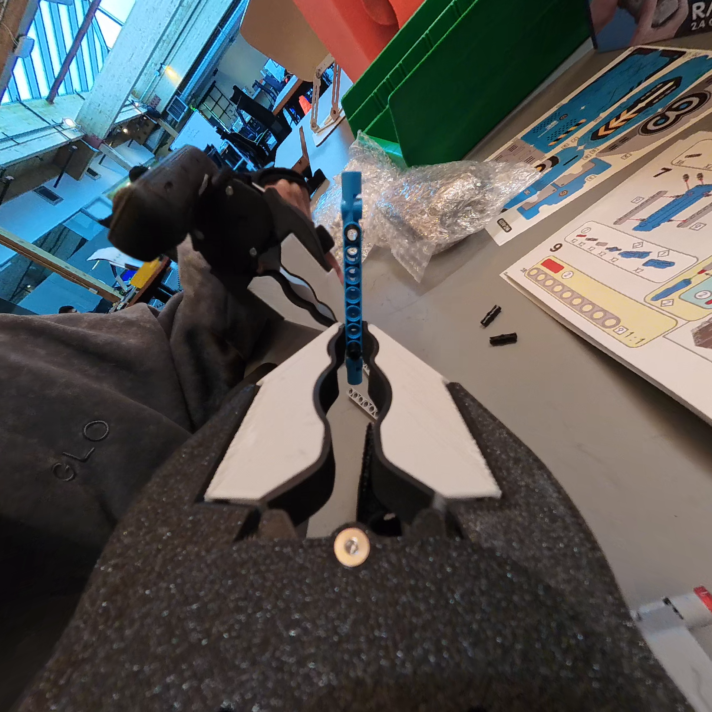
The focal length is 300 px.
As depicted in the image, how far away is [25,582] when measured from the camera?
224 mm

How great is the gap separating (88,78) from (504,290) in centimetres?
773.9

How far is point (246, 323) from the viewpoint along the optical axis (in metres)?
0.40

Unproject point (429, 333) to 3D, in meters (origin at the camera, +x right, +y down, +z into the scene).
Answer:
(0.059, -0.018, 0.242)

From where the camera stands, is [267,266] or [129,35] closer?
[267,266]

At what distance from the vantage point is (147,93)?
195.20 inches

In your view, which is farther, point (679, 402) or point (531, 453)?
point (679, 402)

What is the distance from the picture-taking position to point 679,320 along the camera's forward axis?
0.436 ft

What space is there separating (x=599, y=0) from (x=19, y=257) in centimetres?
672.9

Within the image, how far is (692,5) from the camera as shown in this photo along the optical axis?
0.677ft

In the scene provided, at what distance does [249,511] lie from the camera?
0.200 feet

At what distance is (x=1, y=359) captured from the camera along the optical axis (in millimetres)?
284

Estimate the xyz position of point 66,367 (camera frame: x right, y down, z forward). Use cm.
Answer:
(-31.3, 1.2, 32.4)

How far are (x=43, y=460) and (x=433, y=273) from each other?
39.2 centimetres

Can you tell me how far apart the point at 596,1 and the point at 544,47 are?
4.7cm

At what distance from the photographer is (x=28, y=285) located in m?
4.47

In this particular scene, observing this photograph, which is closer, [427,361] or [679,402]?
[679,402]

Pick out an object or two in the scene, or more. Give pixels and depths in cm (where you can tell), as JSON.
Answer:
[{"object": "sticker sheet", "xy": [601, 127], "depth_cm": 23.2}, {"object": "crumpled clear bag", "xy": [424, 200]}, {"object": "black pin", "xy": [353, 349], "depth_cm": 13.7}, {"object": "open instruction booklet", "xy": [616, 277], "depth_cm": 16.6}, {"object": "long blue perforated beam", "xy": [351, 269], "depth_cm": 12.1}]
